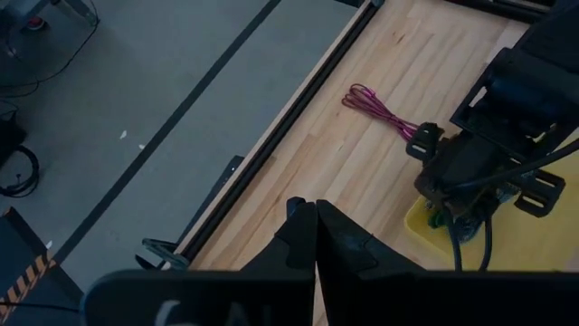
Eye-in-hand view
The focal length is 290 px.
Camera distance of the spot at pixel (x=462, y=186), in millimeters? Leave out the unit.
279

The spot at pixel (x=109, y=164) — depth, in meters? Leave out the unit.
1.686

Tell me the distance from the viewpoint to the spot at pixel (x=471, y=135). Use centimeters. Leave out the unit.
28.7

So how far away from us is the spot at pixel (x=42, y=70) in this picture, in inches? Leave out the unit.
82.3

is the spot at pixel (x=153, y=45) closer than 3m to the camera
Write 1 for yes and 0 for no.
1

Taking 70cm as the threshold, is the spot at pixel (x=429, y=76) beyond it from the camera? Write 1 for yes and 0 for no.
0

